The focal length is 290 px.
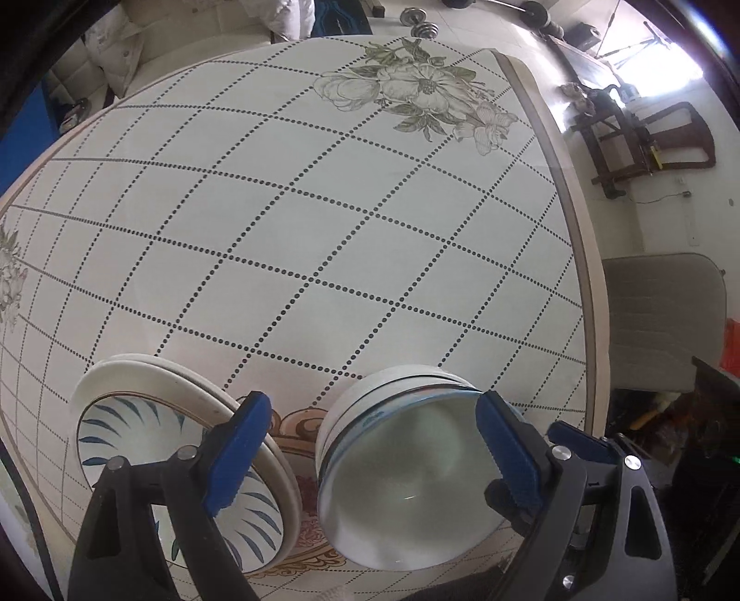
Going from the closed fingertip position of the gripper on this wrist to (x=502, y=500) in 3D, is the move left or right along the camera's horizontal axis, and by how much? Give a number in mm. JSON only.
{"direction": "right", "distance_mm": 61}

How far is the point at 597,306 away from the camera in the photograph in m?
0.252

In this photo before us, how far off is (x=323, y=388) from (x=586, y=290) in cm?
28.6

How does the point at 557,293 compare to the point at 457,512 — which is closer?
the point at 457,512

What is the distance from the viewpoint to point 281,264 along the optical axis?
17.9 centimetres

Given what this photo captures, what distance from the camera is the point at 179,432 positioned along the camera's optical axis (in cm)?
14.6

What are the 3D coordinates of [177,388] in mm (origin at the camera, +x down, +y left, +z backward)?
(42, 110, -129)

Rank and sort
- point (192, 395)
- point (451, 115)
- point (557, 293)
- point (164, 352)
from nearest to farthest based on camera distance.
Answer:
point (192, 395) < point (164, 352) < point (451, 115) < point (557, 293)

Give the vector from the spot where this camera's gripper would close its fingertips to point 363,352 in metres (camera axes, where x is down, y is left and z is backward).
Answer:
(-0.008, 0.006, -0.065)

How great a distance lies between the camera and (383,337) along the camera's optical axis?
7.80 inches

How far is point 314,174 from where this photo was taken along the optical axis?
0.179 metres

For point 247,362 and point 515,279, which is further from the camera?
point 515,279

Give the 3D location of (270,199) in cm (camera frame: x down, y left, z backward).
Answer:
(-7.9, 6.9, -17.4)

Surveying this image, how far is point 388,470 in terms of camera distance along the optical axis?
16.5cm

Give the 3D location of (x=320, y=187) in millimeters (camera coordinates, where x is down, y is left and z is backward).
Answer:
(-88, 36, -181)

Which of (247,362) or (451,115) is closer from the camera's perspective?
(247,362)

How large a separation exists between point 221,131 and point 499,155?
0.236 meters

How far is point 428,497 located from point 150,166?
0.318 meters

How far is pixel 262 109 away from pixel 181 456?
0.744 feet

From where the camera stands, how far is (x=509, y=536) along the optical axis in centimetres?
25.6

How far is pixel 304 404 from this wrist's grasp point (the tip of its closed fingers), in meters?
0.080

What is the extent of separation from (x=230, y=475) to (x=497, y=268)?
0.740 ft

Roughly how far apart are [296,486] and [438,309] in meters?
0.161

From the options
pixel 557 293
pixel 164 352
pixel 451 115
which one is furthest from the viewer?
pixel 557 293

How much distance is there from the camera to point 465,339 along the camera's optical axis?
0.213m

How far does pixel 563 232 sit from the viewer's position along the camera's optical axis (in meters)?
0.233

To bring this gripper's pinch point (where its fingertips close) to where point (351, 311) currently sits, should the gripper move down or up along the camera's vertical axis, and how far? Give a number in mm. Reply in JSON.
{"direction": "up", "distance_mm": 36}
